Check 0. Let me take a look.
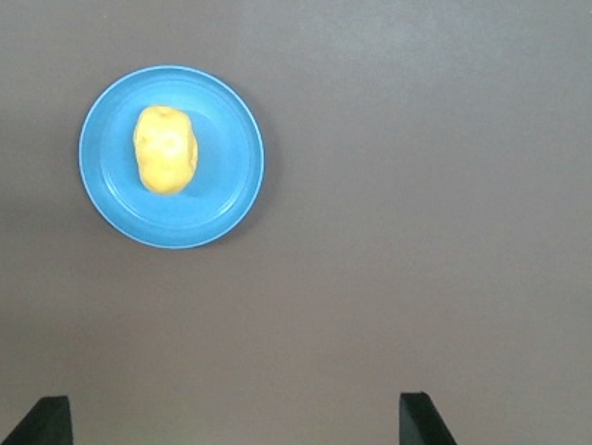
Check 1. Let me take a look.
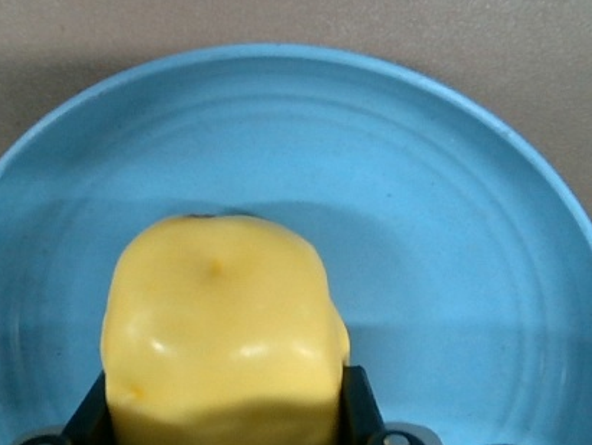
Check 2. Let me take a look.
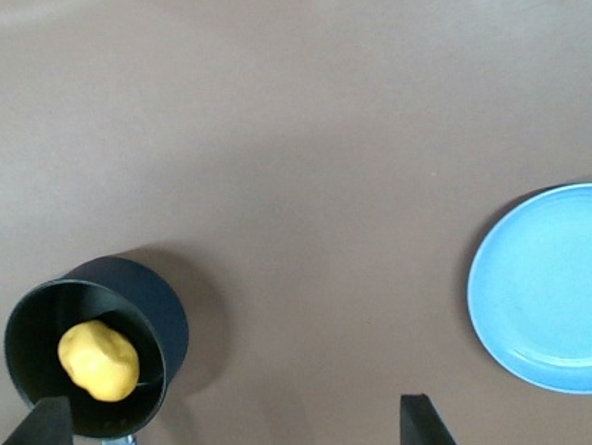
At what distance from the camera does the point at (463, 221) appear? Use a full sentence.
By my estimate, the point at (463, 221) is 52.2cm from the camera.
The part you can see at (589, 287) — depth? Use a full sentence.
In camera coordinates, the part you can see at (589, 287) has a depth of 51.4cm.
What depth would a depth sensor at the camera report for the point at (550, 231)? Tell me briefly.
The depth of the point at (550, 231) is 50.5cm.
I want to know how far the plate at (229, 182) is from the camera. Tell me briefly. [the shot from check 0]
From the lens, the plate at (229, 182) is about 60.8cm away.
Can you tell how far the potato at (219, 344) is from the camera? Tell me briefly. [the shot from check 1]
From the lens, the potato at (219, 344) is about 12.2cm away.
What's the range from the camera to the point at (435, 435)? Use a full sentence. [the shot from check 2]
By my estimate, the point at (435, 435) is 12.7cm from the camera.
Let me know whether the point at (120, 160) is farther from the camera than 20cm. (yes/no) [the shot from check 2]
yes
